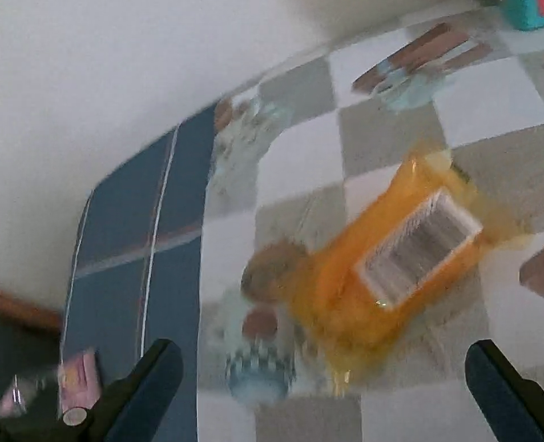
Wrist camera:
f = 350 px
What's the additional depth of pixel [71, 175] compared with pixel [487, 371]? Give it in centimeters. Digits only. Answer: 37.8
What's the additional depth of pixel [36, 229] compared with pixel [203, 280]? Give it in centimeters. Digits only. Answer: 34.9
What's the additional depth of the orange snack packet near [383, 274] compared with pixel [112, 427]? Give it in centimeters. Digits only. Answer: 6.8
